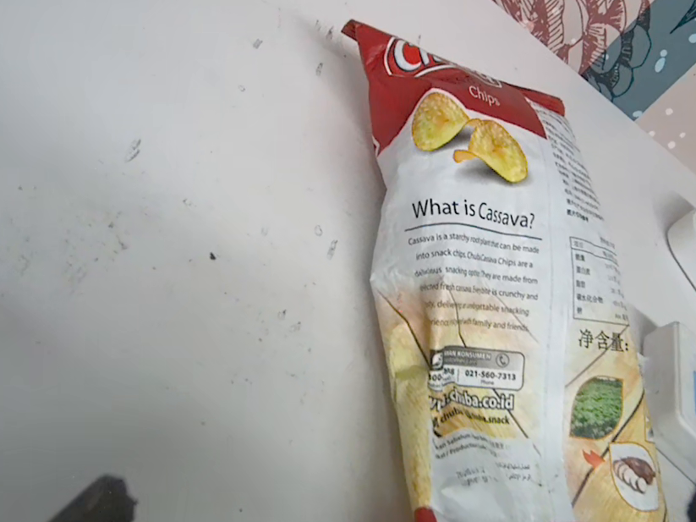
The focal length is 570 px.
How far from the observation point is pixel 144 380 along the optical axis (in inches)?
8.58

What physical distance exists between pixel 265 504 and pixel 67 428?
0.231 ft

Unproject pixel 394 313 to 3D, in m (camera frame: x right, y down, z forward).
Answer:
(0.022, 0.020, 0.257)

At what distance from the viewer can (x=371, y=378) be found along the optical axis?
0.266 metres

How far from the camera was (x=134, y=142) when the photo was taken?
25.6 cm

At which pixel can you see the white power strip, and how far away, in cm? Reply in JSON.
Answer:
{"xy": [672, 376], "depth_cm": 34.9}

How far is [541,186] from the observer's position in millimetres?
281

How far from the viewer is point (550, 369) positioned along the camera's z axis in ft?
0.894

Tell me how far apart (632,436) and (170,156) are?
25.0cm

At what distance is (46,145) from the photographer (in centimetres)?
23.6

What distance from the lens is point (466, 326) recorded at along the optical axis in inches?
10.26

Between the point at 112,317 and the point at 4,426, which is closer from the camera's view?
the point at 4,426

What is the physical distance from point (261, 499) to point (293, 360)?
0.164ft

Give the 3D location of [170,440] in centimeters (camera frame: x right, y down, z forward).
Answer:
(-6.0, 5.6, 21.4)

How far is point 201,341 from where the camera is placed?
9.20 inches

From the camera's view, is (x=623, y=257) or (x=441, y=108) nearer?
(x=441, y=108)

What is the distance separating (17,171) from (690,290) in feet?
1.604

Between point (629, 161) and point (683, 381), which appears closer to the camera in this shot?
point (683, 381)
